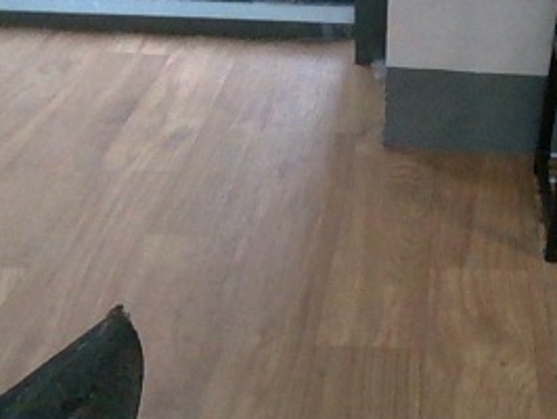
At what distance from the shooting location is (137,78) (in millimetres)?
1372

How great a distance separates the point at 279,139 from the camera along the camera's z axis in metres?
1.185

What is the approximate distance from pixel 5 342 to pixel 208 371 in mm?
214

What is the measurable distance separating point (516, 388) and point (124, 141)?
66.6cm

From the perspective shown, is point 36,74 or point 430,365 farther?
point 36,74

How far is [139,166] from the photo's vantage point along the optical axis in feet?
3.767

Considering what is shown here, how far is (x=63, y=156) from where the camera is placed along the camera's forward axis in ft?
3.869

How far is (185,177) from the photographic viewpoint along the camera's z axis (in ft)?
3.663

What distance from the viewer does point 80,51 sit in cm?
146.9

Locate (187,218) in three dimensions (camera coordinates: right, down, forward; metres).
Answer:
(-0.107, 0.010, 1.039)

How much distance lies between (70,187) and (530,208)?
1.916ft

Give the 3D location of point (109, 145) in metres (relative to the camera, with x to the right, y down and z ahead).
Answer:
(-0.229, -0.090, 1.195)

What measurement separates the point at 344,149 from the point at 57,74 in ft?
1.722

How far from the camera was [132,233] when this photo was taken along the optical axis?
1.023m

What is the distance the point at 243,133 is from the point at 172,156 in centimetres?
10.7

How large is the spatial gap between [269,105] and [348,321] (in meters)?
0.492

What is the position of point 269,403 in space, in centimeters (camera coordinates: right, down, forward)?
(-0.7, 18.0, 79.6)

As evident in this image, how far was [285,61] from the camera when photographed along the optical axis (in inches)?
55.14

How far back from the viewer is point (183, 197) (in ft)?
3.540

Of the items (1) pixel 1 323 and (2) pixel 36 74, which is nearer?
(1) pixel 1 323
